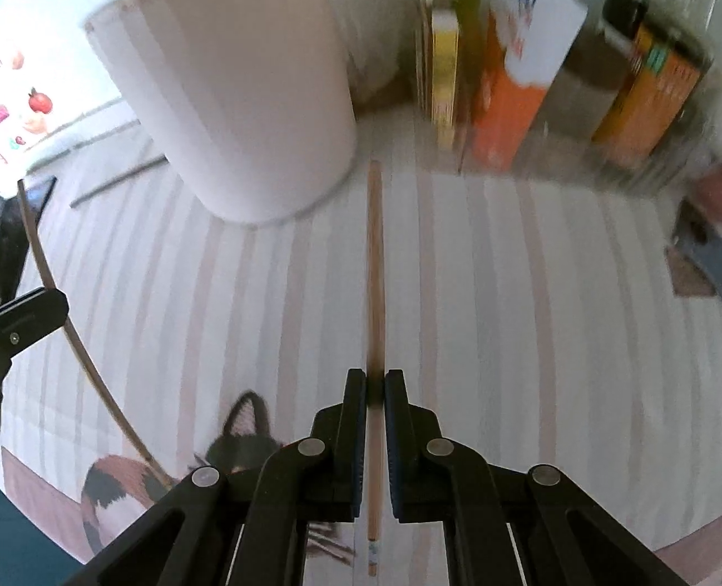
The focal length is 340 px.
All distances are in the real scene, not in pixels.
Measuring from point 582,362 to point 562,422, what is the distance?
0.169 feet

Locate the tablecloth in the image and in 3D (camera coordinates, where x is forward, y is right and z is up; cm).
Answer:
[544, 304], at (25.1, 14.9, -0.9)

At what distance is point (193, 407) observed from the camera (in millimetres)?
252

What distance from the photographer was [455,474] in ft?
0.224

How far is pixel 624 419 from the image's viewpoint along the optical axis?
208mm

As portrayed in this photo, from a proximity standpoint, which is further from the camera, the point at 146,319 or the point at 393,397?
the point at 146,319

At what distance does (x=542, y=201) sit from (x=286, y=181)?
0.761ft

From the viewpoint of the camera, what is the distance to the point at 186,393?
256 millimetres

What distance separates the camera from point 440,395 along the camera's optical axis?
0.238 meters

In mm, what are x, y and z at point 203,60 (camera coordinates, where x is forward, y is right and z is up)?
(149, -93, 134)

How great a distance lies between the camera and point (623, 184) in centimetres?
26.8

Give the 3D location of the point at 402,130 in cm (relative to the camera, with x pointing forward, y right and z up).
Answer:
(32.6, 4.2, 16.8)

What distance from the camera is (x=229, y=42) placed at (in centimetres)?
14.4

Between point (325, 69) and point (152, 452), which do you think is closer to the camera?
point (325, 69)

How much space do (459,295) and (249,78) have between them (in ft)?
0.712

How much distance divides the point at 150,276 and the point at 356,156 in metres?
0.235

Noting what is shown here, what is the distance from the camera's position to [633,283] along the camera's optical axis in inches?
9.66

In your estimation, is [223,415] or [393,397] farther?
[223,415]
